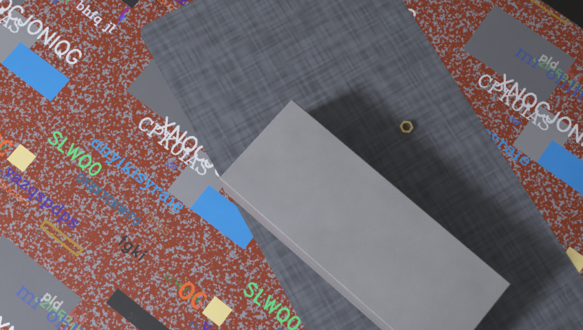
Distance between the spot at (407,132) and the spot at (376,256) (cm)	12 cm
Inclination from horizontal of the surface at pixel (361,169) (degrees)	0 deg
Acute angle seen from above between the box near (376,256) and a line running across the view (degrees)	41 deg
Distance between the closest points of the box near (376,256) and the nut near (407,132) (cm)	5 cm
